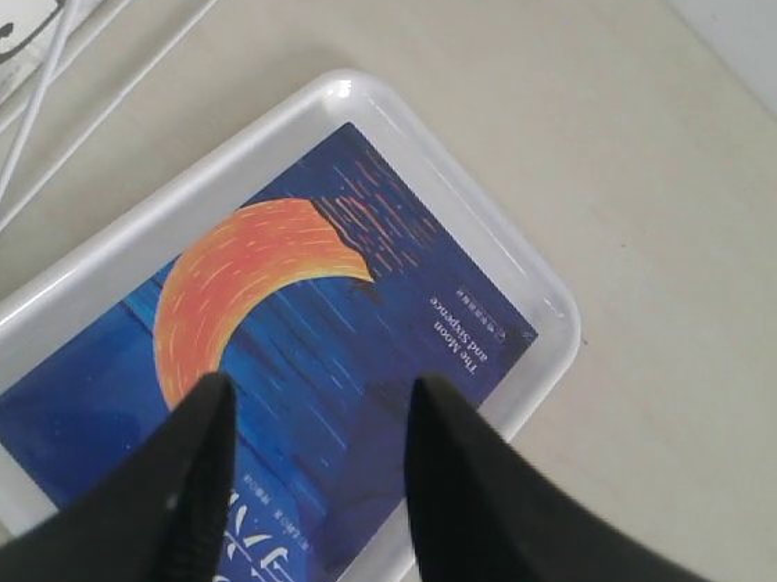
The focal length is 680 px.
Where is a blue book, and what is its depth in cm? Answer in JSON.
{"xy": [330, 293], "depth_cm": 31.8}
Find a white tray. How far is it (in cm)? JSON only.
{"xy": [14, 337], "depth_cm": 27.5}
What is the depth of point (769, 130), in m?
0.47
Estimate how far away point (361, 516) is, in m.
0.29
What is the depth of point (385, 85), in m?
0.37
